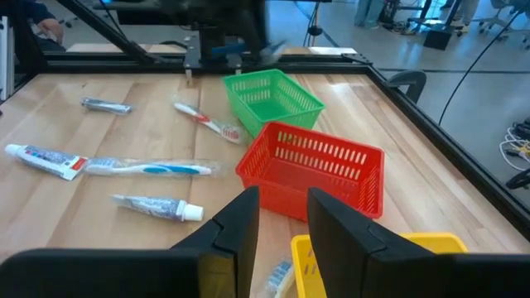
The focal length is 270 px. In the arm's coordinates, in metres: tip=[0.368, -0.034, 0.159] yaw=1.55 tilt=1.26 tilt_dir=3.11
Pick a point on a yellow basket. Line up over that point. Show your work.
Yellow basket: pixel (440, 242)
Going straight down, the gripper lands: below the image
Offset right in the image ≈ 0.153 m
Offset up in the image ≈ 0.061 m
Image right, in the arm's axes = (cos(yaw), sin(yaw)) = (cos(1.55), sin(1.55)) = (0.021, 1.000)
Image up, in the arm's axes = (-sin(yaw), cos(yaw)) = (-1.000, 0.021)
Move = offset right * image right + offset up * image up = 0.153 * (0.021, 1.000) + 0.061 * (-1.000, 0.021) = (-0.058, 0.154) m
Goal = tip + move = (0.368, -0.034) + (-0.058, 0.154) = (0.310, 0.120) m
Distance to move = sqrt((-0.058)^2 + 0.154^2) = 0.165 m
Lined up already (within 0.02 m)? 0.165 >= 0.02, so no
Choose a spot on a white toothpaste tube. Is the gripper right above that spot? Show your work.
White toothpaste tube: pixel (61, 164)
Going straight down, the gripper lands: below the image
Offset right in the image ≈ -0.262 m
Offset up in the image ≈ 0.182 m
Image right, in the arm's axes = (cos(yaw), sin(yaw)) = (cos(1.55), sin(1.55)) = (0.021, 1.000)
Image up, in the arm's axes = (-sin(yaw), cos(yaw)) = (-1.000, 0.021)
Move = offset right * image right + offset up * image up = -0.262 * (0.021, 1.000) + 0.182 * (-1.000, 0.021) = (-0.188, -0.258) m
Goal = tip + move = (0.368, -0.034) + (-0.188, -0.258) = (0.180, -0.292) m
Distance to move = sqrt((-0.188)^2 + (-0.258)^2) = 0.319 m
Lined up (within 0.02 m)? 0.319 >= 0.02, so no
